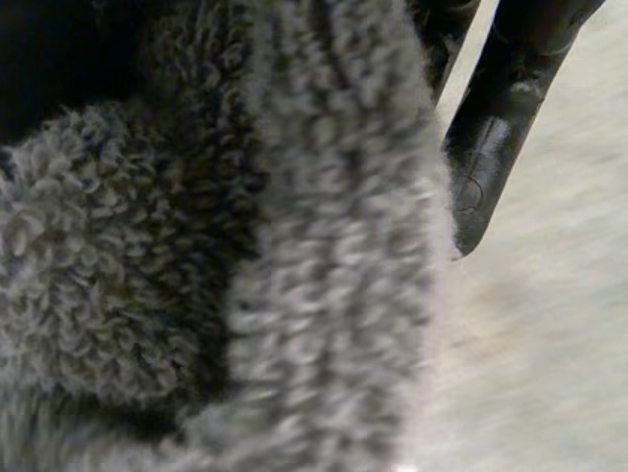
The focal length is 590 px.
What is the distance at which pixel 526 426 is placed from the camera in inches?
20.43

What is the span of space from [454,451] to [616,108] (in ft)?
1.058

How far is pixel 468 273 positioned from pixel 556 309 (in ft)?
0.252

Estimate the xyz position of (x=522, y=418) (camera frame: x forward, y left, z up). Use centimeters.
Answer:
(52.0, -17.8, -15.8)

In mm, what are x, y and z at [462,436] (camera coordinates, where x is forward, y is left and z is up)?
(536, -132, -179)

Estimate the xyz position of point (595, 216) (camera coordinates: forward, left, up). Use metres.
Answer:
(0.504, -0.231, 0.016)

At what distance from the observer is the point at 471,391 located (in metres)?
0.534

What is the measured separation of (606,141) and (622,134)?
1.3 centimetres

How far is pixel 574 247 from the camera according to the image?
20.02 inches

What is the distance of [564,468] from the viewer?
1.672 feet

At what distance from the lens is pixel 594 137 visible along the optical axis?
0.504m

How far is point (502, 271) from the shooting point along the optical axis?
526 millimetres

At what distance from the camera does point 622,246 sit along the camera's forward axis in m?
0.498

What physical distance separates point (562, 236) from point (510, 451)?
0.628 feet

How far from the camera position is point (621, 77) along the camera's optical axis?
0.498 meters

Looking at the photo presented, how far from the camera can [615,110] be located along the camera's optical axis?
0.500 metres
